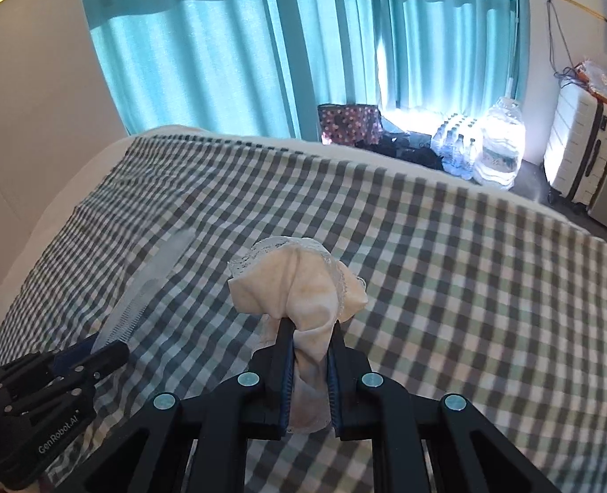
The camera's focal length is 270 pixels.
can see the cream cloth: Yep
